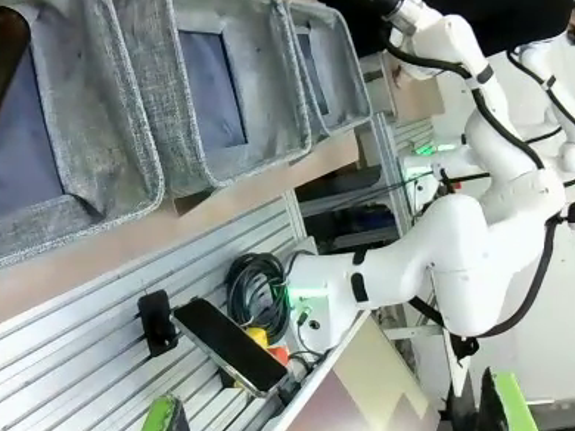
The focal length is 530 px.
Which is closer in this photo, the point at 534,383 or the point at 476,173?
the point at 476,173

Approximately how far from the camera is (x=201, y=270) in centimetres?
83.0

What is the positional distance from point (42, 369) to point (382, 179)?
1675mm

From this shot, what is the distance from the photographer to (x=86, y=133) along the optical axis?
453 mm

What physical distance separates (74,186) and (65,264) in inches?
2.71

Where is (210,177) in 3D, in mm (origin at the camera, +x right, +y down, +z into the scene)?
(-71, -35, 493)

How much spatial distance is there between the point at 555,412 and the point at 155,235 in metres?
3.338

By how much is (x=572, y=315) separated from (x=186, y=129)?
10.590ft

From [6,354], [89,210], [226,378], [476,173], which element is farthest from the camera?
[476,173]

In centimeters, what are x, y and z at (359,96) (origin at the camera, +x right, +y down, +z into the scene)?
(14.2, -23.4, 103.2)

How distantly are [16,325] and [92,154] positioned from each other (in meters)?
0.225

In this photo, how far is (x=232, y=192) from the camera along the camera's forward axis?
69.4 centimetres

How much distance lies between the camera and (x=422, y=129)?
7.985 ft

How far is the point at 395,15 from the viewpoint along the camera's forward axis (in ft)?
3.571

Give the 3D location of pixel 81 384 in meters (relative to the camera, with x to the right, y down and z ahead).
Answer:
(-0.246, 0.202, 0.586)

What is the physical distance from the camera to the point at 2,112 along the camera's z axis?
1.282 ft

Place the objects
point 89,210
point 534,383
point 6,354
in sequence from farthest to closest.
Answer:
1. point 534,383
2. point 6,354
3. point 89,210

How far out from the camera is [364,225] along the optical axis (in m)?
2.389

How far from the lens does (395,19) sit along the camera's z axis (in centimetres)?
110.4

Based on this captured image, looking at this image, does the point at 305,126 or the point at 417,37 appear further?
the point at 417,37

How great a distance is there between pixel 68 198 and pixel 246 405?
55.9 centimetres

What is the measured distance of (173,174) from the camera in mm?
502

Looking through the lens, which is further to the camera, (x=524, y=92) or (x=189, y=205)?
(x=524, y=92)
